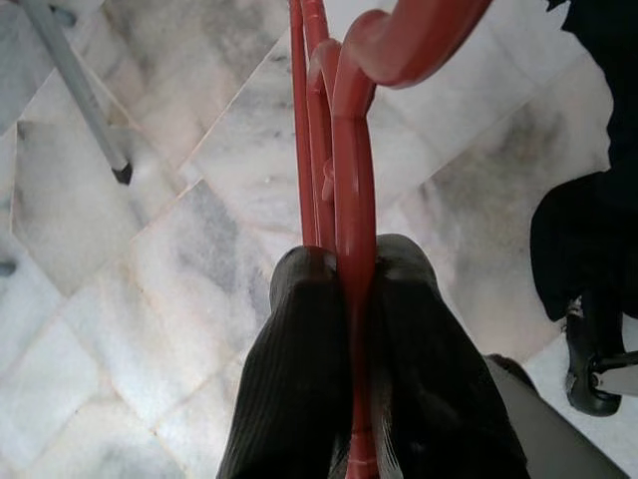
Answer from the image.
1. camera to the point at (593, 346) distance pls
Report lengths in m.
I'd estimate 0.537 metres.
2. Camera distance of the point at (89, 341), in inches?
About 27.5 inches.
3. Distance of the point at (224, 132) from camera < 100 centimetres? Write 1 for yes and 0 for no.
1
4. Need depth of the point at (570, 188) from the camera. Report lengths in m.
Looks like 0.603 metres.
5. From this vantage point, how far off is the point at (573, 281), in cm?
57.9 centimetres.
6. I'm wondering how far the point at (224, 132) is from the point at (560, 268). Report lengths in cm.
roughly 56.7 centimetres
